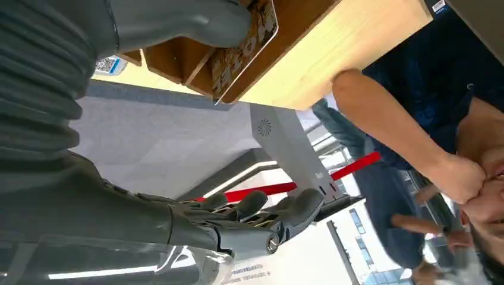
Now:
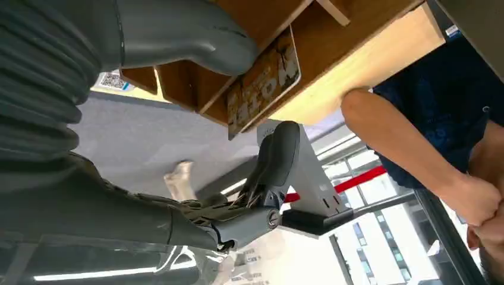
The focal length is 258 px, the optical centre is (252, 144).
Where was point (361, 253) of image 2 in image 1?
[360, 241]
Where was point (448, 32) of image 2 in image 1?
[435, 8]
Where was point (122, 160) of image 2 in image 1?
[118, 157]
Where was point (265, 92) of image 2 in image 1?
[246, 51]
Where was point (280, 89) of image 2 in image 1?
[259, 45]
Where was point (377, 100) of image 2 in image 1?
[366, 81]
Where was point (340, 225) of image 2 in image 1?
[338, 212]
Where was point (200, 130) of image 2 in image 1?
[195, 124]
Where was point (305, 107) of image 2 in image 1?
[296, 91]
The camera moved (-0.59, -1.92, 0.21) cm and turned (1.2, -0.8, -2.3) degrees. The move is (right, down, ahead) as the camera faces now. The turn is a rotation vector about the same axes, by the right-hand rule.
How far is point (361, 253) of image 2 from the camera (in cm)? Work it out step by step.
In image 1: (360, 241)
Lens distortion: small
Without the rotation = (360, 241) rotated by (-1.2, 0.8, 2.3) degrees = (361, 252)
Disparity in y = 252 − 253 = -1 px, too small to triangulate
Depth by eye ≈ 377.6 cm
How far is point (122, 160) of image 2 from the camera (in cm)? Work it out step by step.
In image 1: (118, 157)
Lens distortion: small
Without the rotation = (118, 157) rotated by (-1.2, 0.8, 2.3) degrees = (122, 157)
Disparity in y = 157 − 160 = -3 px, too small to triangulate
Depth by eye ≈ 225.6 cm
